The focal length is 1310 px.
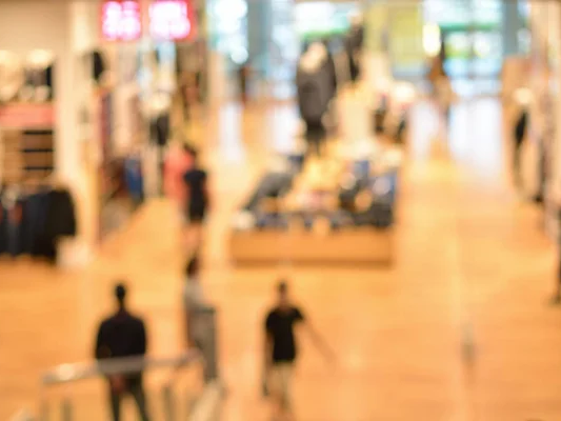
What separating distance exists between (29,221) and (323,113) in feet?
15.9

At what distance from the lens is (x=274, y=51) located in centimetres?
3831

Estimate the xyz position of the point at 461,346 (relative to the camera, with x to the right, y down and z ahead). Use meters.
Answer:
(1.74, 1.31, 12.60)

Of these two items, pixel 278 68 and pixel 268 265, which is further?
pixel 278 68

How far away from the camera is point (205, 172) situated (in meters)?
16.1

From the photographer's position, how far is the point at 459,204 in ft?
67.3

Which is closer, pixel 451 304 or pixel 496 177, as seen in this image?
pixel 451 304

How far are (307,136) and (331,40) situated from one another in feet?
17.2

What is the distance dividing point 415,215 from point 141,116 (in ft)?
15.2

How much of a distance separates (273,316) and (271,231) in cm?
691

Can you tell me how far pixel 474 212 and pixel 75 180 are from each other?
6.55 m

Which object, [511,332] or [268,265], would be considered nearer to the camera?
[511,332]

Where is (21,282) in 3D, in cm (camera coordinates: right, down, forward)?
(-310, 86, 1561)

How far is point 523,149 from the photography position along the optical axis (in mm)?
22190

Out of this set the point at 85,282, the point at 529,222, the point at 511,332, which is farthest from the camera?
the point at 529,222

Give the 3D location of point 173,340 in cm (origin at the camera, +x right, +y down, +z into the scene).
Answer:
(-107, 129, 1298)

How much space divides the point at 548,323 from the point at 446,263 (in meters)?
3.02

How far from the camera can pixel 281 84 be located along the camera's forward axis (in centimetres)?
3856

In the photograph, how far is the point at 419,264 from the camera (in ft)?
53.6

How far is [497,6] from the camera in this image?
1152 inches

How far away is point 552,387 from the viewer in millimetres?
11292

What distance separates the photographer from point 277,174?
18.9m

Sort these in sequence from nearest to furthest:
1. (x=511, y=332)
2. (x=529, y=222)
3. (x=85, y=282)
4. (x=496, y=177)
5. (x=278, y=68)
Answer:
(x=511, y=332), (x=85, y=282), (x=529, y=222), (x=496, y=177), (x=278, y=68)
